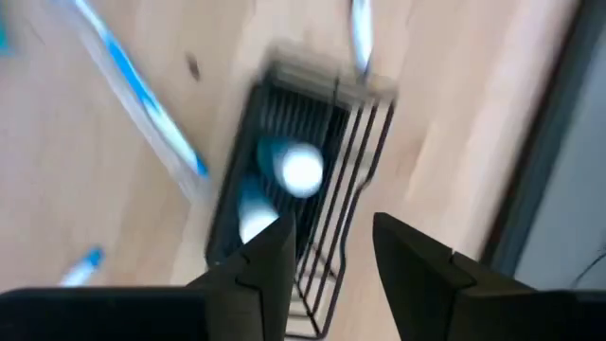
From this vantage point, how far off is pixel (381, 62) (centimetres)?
Close to 27.0cm.
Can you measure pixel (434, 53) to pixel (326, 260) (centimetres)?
Approximately 21.6cm.
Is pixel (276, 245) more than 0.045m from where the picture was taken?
Yes.
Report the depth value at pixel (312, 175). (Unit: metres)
It's roughly 0.164m from the lens.
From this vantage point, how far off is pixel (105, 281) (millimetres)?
Close to 242mm.
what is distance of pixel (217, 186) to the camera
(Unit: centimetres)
Roughly 25.2cm from the viewpoint.
